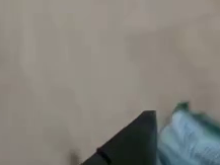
Operator: How far off is the packet @ (193, 157) from whoever took this picture? Measure in cm. Round it. Return JSON.
Robot: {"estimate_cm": 11}
Operator: What's the straight distance from the packet @ (193, 157) over to pixel (124, 11)? Measure in cm. Round it. Return JSON.
Robot: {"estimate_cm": 7}
Operator: What is the depth value of pixel (124, 11)? Measure in cm. Round it. Return JSON.
Robot: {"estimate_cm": 14}
Operator: At what distance from the camera does pixel (119, 121) appear? Measure in cm. Round it. Return JSON.
Robot: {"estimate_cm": 12}
Operator: I want to know how far pixel (150, 23) is from the camera. Measure in cm. Round it. Return JSON.
Robot: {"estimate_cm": 14}
